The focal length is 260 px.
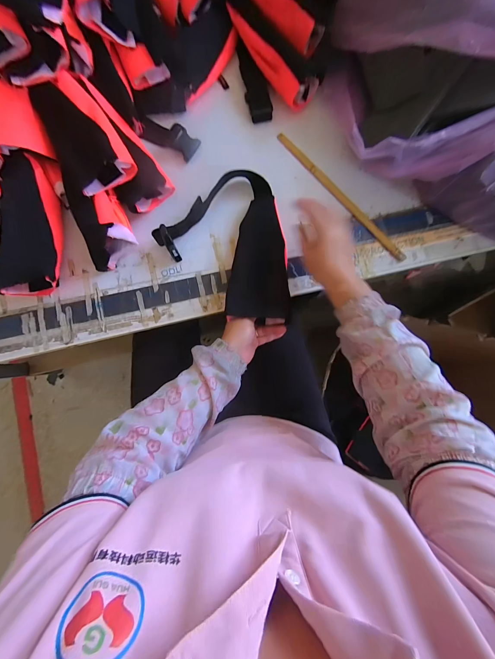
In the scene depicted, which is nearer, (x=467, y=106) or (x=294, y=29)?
(x=467, y=106)

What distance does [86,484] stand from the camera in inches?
10.89

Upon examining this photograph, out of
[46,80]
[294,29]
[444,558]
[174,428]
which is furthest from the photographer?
[294,29]

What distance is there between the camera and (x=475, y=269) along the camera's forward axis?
41.66 inches

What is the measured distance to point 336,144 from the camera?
19.02 inches

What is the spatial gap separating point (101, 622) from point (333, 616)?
0.133 metres

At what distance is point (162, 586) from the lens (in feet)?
0.590

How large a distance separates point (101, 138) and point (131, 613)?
534 mm

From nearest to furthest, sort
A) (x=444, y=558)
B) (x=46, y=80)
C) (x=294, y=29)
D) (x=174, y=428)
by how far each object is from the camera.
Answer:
(x=444, y=558), (x=174, y=428), (x=46, y=80), (x=294, y=29)

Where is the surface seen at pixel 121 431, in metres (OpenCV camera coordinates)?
(-0.156, 0.126, 0.328)

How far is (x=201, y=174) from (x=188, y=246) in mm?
154

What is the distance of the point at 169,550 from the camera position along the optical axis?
20.1 cm

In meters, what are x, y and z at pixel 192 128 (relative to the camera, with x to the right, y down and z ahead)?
(-0.105, -0.387, 0.494)

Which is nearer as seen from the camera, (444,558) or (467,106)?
(444,558)

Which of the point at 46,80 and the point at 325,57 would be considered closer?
the point at 46,80

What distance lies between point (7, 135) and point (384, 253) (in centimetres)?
64.5

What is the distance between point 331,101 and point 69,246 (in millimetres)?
555

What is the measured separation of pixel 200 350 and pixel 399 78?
1.767ft

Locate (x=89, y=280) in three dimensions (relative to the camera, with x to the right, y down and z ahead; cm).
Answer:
(-28.0, -8.8, 46.5)

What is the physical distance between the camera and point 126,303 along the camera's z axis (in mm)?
463

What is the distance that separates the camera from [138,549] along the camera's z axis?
0.653ft

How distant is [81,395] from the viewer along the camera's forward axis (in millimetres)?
1129

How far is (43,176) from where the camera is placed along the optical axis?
0.432 meters
